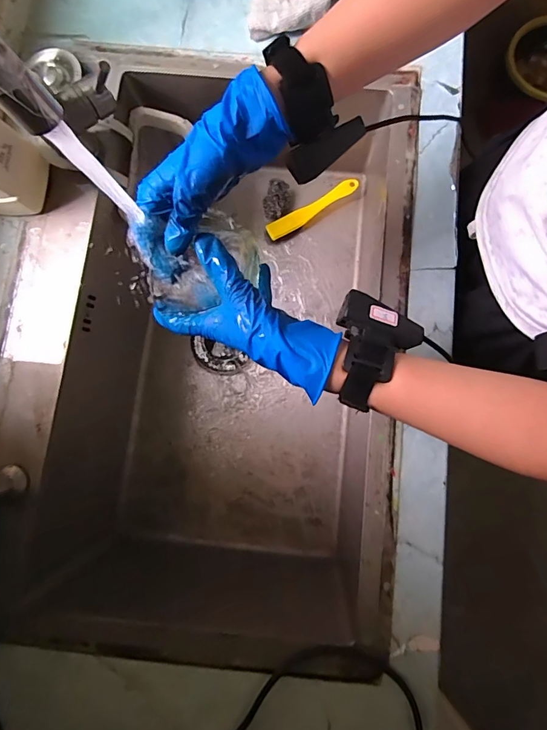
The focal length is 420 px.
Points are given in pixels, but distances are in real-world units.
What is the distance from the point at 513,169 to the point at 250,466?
0.535 metres

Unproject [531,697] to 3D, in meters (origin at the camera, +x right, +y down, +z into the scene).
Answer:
(0.842, 1.062, 1.445)

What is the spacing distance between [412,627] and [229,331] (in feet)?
1.191

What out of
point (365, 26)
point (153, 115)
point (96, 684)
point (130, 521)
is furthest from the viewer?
point (130, 521)

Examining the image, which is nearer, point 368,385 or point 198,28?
point 368,385

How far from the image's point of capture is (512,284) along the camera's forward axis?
1.209 feet

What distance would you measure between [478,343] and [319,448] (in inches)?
11.79

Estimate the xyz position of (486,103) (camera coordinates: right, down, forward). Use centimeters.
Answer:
(59.6, -73.0, 106.3)

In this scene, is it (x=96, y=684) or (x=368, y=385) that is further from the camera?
(x=96, y=684)

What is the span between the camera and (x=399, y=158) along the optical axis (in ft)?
1.596

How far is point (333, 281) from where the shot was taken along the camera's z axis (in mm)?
689

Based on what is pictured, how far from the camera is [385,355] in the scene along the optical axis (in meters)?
0.309

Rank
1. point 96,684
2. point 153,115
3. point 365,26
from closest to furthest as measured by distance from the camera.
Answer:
point 365,26
point 96,684
point 153,115

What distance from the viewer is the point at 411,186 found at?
19.05 inches

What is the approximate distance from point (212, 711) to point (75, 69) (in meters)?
0.745

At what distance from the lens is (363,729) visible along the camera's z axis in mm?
447

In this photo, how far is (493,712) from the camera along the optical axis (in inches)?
54.98

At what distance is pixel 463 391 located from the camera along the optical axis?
0.952ft

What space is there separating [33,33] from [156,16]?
0.537 feet

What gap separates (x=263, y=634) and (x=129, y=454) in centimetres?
32.9

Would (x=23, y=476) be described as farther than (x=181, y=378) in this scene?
No

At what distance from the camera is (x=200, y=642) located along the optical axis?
47.2 centimetres

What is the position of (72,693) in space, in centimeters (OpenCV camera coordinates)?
(-19.8, 32.4, 48.9)
